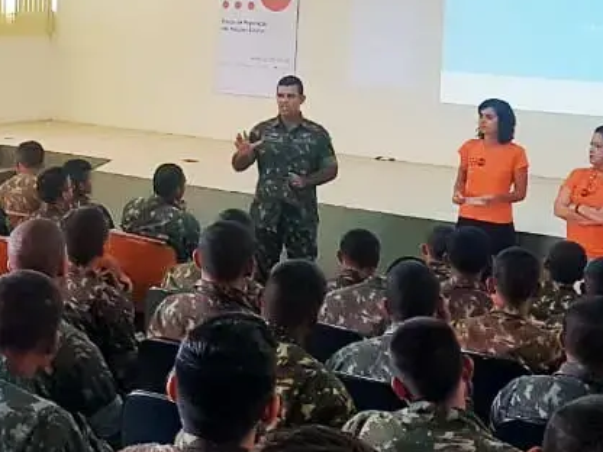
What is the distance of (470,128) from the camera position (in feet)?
39.4

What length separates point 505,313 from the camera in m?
5.19

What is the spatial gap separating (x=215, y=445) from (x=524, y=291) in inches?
103

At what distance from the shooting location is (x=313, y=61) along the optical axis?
42.4 ft

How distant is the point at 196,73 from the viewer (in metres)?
13.6

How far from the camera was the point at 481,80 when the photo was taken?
11.5 m

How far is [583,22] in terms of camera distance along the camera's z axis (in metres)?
10.7

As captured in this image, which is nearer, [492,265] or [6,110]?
[492,265]

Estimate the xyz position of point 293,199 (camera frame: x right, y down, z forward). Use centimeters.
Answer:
(-5, -15, 859)

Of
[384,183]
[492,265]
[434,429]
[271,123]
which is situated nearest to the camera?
[434,429]

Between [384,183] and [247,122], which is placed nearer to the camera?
[384,183]

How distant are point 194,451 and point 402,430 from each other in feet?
2.51

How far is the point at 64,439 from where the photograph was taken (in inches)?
123

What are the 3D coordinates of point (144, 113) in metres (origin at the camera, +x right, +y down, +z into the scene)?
(-1.49, -1.07, 13.99)

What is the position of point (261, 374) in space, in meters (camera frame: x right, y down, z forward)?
(-0.07, 0.28, 2.73)

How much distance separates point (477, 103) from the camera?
11743 mm

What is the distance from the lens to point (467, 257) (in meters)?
5.81

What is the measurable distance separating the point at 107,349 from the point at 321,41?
813cm

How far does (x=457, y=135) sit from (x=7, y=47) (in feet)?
14.7

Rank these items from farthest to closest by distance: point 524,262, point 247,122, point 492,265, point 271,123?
1. point 247,122
2. point 271,123
3. point 492,265
4. point 524,262

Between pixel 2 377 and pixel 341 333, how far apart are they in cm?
222

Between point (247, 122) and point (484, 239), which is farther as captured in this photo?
point (247, 122)

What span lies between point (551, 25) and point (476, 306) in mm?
5579
